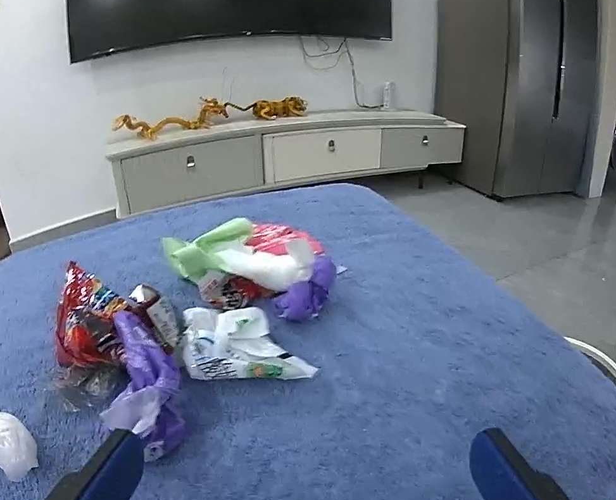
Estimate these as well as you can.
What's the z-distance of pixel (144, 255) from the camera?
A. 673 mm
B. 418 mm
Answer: B
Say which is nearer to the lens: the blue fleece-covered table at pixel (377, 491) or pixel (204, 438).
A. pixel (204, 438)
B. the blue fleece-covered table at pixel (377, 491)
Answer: B
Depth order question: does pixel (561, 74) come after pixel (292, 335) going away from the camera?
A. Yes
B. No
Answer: A
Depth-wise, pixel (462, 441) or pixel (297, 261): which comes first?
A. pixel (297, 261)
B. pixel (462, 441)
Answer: B
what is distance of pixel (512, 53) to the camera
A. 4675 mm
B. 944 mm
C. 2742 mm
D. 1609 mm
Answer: D
